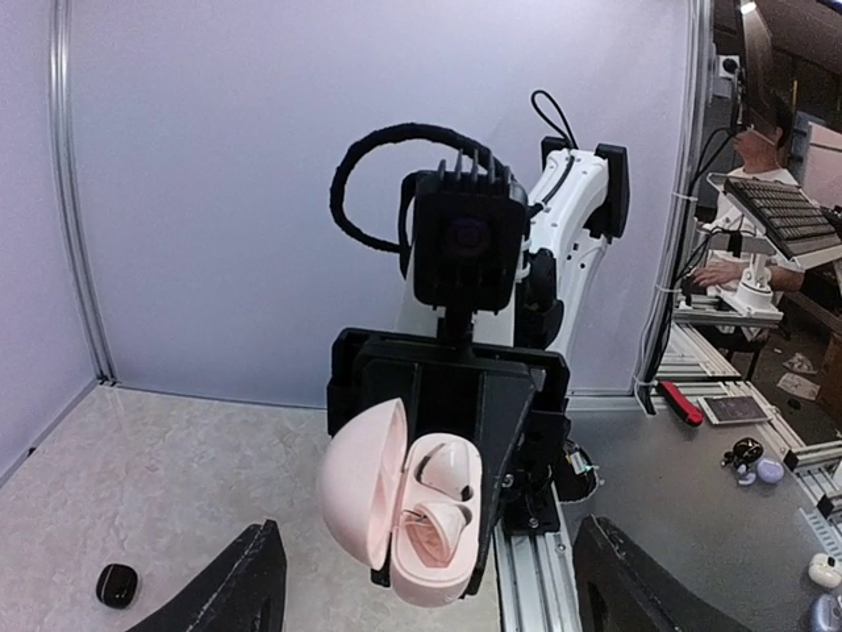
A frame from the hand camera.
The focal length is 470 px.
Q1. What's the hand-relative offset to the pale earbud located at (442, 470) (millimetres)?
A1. 4 millimetres to the right / 1 millimetre up / 24 millimetres forward

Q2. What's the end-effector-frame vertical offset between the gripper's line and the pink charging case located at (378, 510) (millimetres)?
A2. 5 millimetres up

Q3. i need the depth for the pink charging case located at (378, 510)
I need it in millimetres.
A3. approximately 98 millimetres

